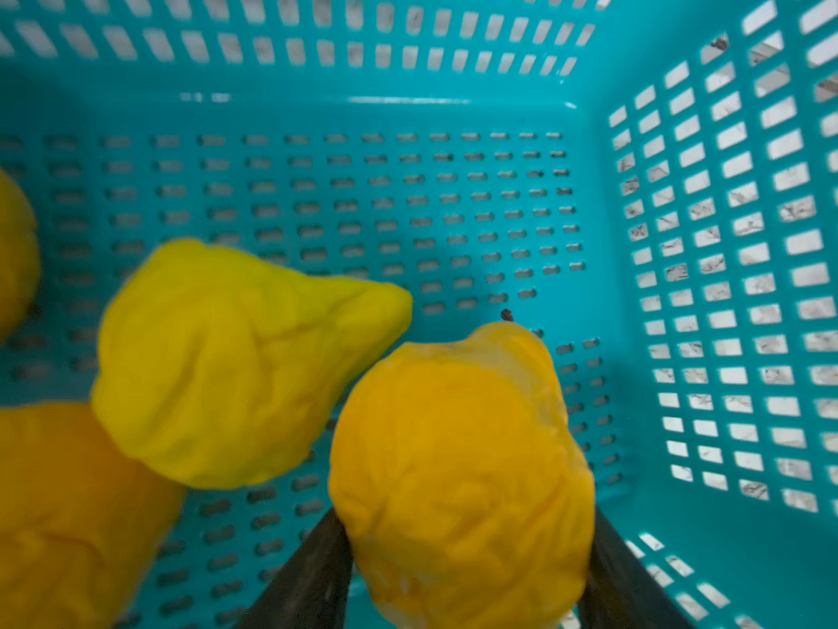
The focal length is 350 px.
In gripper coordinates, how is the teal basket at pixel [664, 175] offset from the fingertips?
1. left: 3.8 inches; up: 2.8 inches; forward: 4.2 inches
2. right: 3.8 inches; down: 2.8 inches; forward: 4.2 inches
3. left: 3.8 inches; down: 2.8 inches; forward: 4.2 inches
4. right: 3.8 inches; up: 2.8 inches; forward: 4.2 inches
4.
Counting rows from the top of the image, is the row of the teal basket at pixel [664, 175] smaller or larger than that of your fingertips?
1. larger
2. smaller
2.
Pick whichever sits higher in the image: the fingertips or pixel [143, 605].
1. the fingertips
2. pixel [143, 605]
1.
